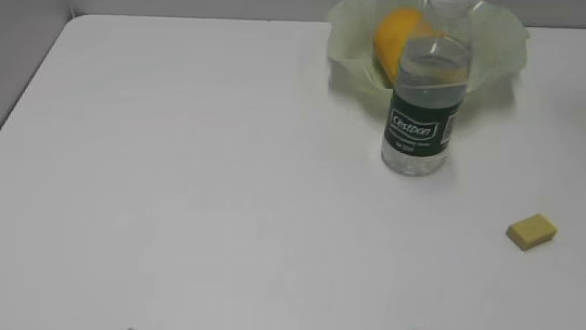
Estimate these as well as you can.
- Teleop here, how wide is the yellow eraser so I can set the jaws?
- 2.3 cm
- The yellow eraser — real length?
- 3.5 cm
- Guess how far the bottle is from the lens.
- 43.4 cm
